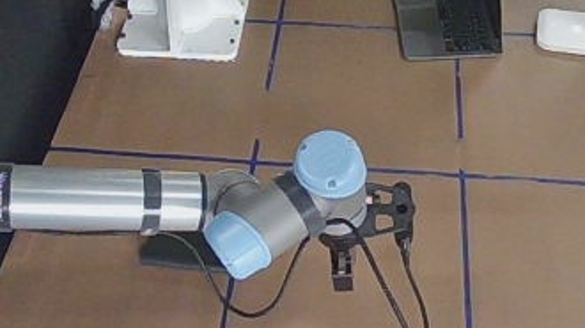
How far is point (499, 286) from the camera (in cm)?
110.4
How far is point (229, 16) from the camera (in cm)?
145.5
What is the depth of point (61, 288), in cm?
110.3
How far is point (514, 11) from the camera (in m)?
1.51
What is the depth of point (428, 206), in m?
1.19
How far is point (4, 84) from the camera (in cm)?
127.3
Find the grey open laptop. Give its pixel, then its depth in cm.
(458, 11), 149.5 cm
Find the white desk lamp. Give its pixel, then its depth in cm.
(564, 32), 143.4 cm
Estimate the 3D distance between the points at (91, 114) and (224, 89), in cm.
26.9
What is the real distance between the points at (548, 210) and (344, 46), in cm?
56.2
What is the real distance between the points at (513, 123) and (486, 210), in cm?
22.1
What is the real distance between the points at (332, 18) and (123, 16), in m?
0.47
